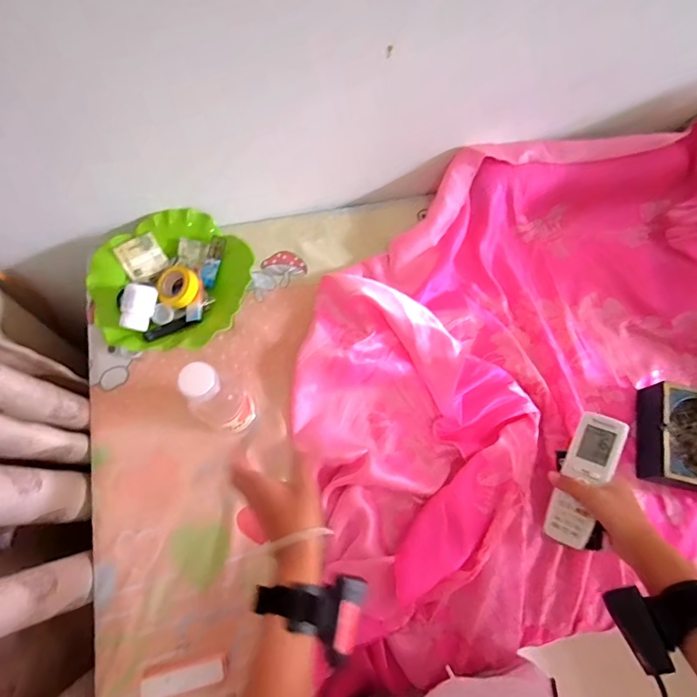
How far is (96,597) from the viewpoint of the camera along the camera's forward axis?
56.1cm

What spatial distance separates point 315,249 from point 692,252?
0.61 metres

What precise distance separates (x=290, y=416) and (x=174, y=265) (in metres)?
0.30

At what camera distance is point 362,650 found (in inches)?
20.77

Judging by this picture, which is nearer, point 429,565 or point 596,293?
point 429,565

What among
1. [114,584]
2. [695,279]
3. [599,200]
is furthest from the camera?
[599,200]

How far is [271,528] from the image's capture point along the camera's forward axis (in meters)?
0.41

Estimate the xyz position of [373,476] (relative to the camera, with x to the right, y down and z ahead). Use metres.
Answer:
(0.032, 0.169, 0.575)

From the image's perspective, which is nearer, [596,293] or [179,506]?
[179,506]

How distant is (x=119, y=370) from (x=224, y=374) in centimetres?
15.6

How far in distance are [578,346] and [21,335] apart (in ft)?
3.09

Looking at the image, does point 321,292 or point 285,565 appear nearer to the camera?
point 285,565

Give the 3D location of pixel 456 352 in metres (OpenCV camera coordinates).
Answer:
(0.159, 0.006, 0.641)

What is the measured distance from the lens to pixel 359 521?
0.58 m

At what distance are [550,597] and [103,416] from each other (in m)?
0.66

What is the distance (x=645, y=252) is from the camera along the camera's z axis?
750 millimetres

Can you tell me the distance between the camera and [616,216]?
77.4cm

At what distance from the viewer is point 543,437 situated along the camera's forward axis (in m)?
0.65

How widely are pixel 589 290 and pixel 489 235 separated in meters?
0.19

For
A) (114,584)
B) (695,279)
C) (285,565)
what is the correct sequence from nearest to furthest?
(285,565)
(114,584)
(695,279)

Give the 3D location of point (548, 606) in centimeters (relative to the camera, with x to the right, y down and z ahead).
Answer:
(26.1, 33.6, 56.7)

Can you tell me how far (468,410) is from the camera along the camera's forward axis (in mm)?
639

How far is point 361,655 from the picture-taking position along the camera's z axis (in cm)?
52.7
